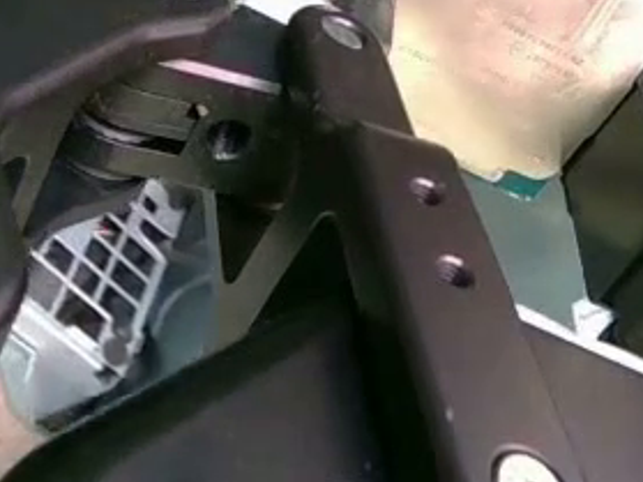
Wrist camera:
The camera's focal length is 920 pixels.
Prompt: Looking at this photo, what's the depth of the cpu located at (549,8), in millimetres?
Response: 134 mm

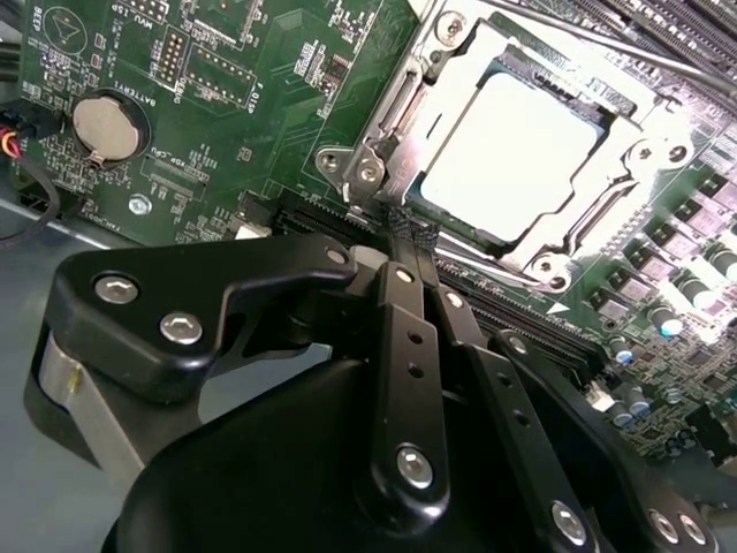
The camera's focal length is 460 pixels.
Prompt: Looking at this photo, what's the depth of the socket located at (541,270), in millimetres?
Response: 160 mm

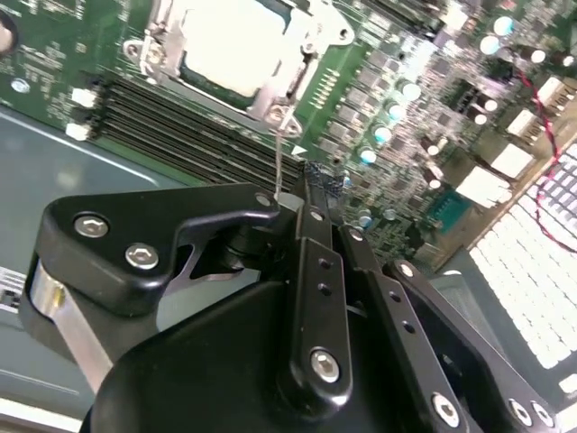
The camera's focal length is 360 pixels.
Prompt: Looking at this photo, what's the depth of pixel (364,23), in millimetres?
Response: 175 mm

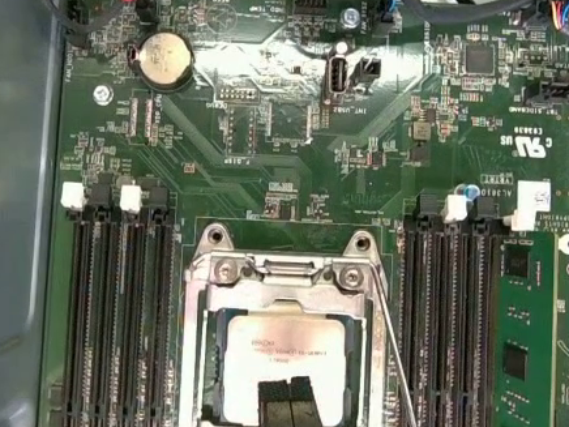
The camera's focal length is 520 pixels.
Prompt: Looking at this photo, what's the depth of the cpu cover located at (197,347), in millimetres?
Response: 192 mm

